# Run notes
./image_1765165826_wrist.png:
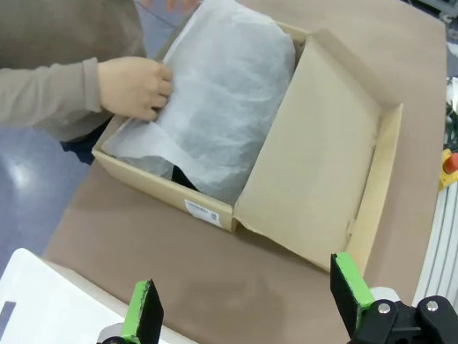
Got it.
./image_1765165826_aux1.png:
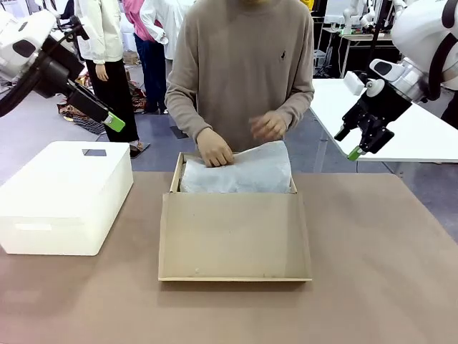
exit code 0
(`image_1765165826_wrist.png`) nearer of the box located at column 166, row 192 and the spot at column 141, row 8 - the box located at column 166, row 192
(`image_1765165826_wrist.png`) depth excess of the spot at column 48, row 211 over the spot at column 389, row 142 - 37.2 in
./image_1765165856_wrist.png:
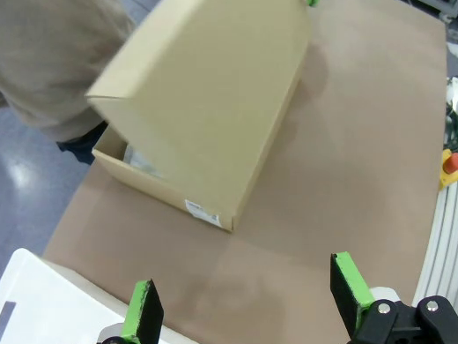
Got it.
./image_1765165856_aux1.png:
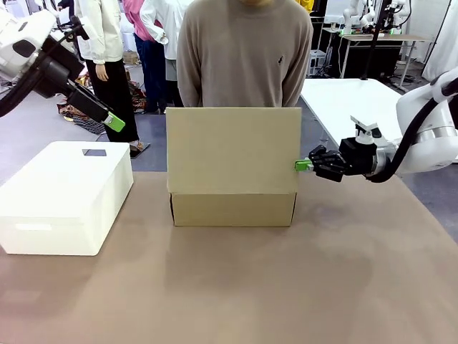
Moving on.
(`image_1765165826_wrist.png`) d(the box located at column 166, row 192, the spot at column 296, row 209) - 7.1 in
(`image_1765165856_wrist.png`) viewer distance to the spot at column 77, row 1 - 18.6 in
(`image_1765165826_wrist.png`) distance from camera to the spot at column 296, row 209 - 16.9 in
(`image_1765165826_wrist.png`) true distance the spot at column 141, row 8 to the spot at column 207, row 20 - 67.3 in
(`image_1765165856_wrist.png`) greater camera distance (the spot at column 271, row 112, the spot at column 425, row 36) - the spot at column 425, row 36
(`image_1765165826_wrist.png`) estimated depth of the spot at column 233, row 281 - 18.2 in
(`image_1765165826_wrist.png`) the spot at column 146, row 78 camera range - 16.4 in
